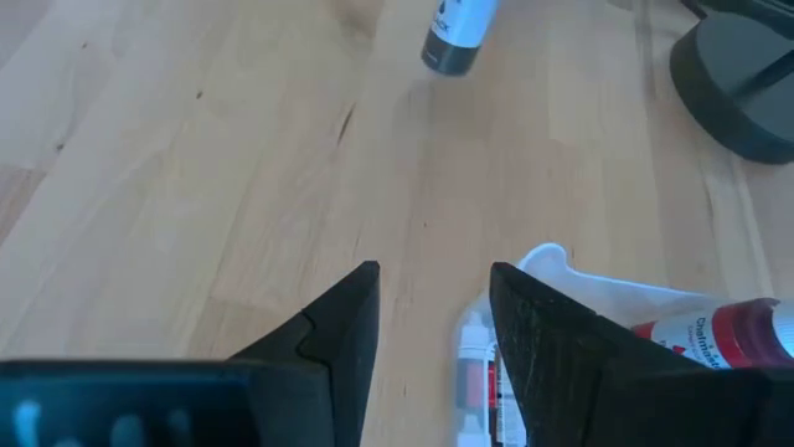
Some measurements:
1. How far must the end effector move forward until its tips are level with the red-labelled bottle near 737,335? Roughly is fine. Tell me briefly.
57 mm in the pointing direction.
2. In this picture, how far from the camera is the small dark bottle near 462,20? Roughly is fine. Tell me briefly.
Estimated at 259 mm.
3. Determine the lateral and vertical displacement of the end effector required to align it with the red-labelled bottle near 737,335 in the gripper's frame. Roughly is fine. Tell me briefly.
Move 146 mm to the right and 56 mm down.
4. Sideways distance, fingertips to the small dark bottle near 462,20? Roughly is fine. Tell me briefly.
Just about 32 mm to the right.
